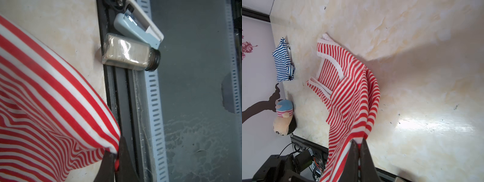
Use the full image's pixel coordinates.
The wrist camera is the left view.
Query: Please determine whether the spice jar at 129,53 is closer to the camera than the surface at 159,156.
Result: Yes.
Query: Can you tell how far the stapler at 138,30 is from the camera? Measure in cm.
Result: 19.7 cm.
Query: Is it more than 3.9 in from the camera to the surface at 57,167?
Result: Yes.
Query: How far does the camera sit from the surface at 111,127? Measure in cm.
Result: 8.1 cm.
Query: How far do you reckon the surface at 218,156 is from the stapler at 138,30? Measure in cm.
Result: 44.1 cm.
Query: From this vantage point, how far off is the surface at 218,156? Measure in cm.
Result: 35.2 cm.
